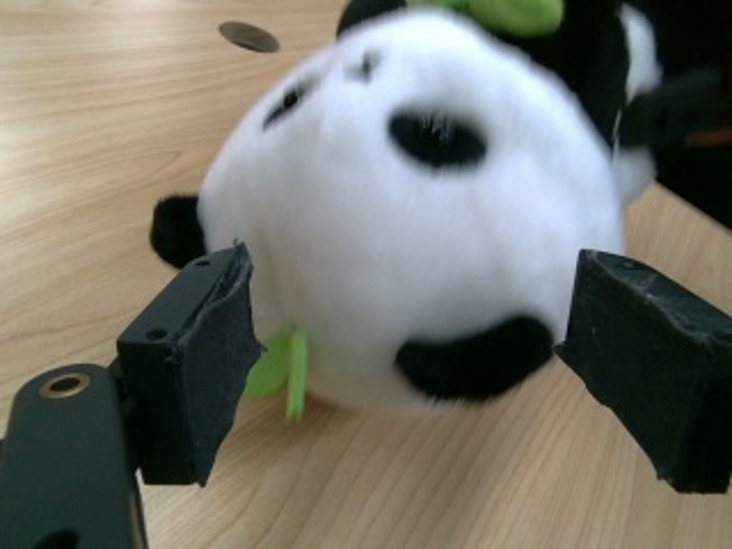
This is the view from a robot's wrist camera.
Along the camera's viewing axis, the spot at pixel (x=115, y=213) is 22 centimetres out.
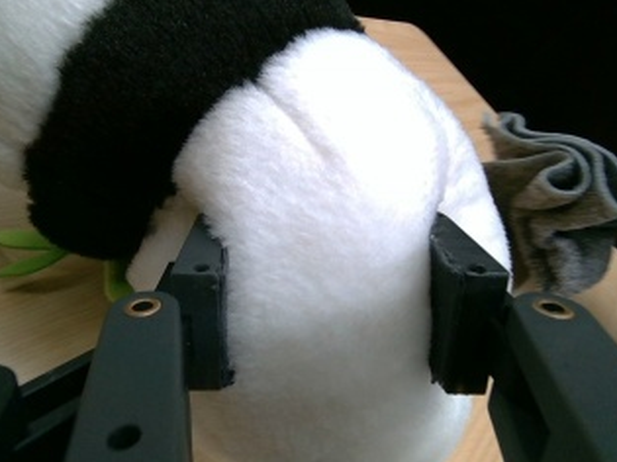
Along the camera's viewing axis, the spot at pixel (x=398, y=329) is 8 centimetres out.
